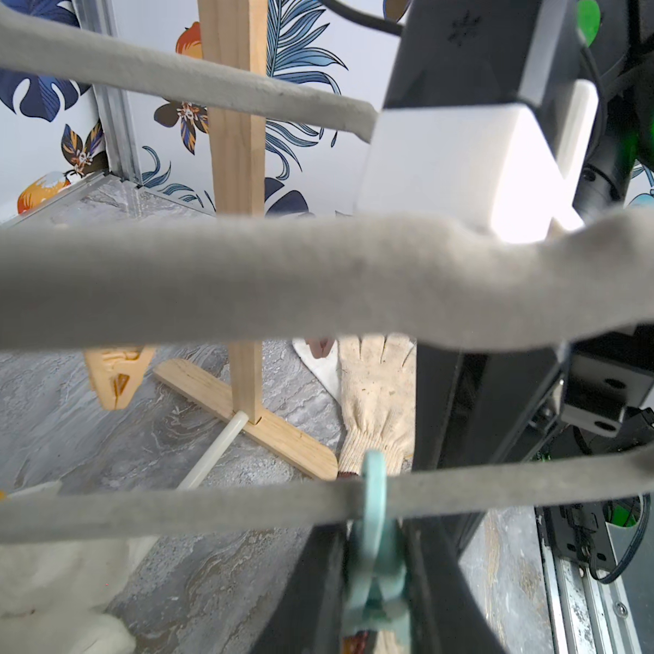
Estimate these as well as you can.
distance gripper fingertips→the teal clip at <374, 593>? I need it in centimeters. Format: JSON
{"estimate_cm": 1.6}

